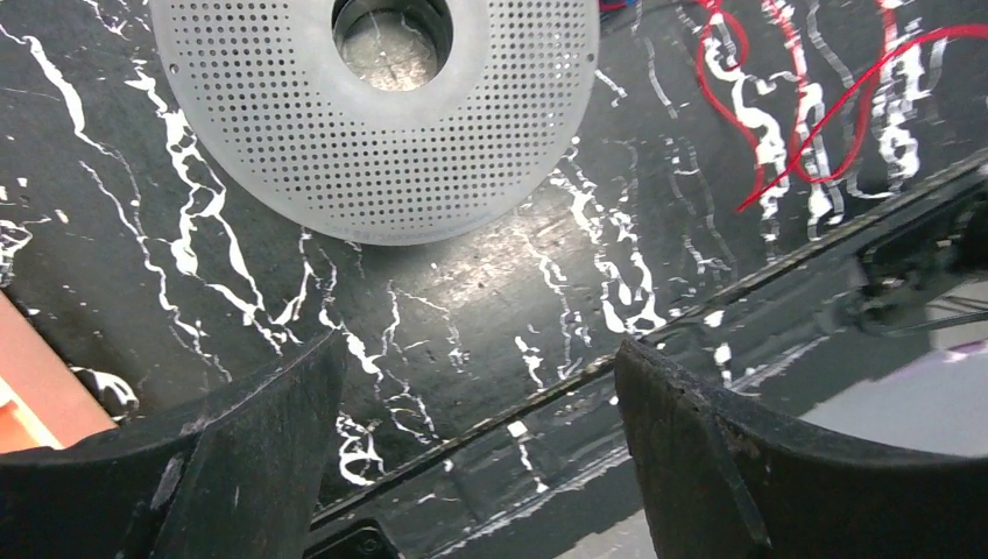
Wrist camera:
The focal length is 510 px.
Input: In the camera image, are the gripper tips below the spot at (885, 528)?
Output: no
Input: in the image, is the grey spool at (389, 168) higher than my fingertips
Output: yes
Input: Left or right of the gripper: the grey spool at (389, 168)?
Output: left
